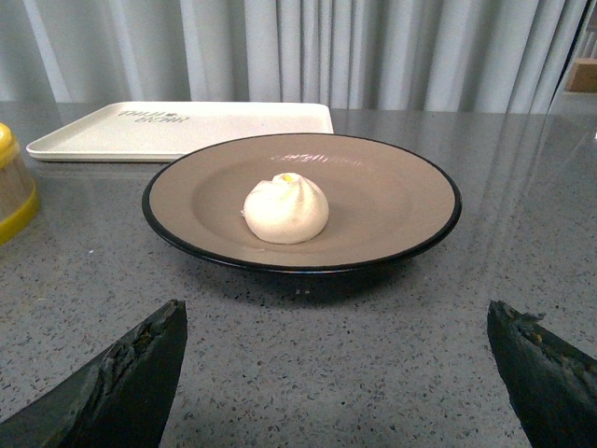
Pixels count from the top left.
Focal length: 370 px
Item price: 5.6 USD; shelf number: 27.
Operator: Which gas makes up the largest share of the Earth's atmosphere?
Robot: Nitrogen
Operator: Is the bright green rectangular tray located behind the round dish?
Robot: The rectangular tray behind the round dish is cream-white, not bright green.
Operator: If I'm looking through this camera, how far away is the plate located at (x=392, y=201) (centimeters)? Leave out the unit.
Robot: 30
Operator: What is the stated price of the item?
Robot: 5.6 USD
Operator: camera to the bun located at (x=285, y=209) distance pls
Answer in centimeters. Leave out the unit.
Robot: 23
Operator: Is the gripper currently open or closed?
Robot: The gripper is open, with its two fingers set wide apart.
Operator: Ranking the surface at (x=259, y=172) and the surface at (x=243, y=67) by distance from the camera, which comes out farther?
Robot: surface at (x=243, y=67)
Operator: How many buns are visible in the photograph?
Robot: There is one bun visible.
